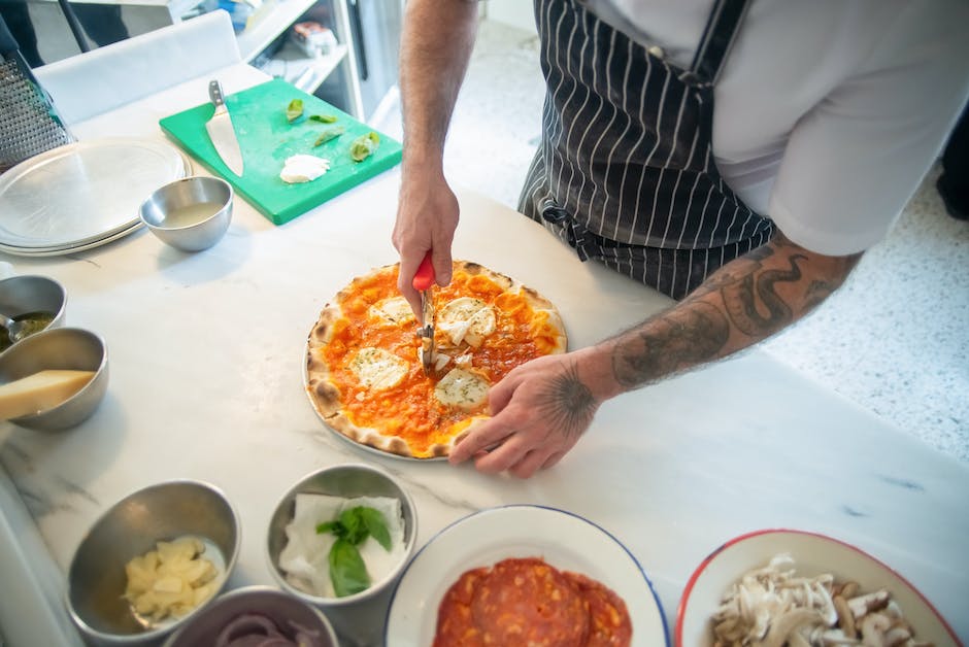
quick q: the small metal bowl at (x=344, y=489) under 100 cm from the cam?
Yes
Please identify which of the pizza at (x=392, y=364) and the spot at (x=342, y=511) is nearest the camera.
The spot at (x=342, y=511)
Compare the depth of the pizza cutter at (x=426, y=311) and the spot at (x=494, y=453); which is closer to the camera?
The spot at (x=494, y=453)
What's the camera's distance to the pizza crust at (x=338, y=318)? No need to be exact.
Approximately 88 cm
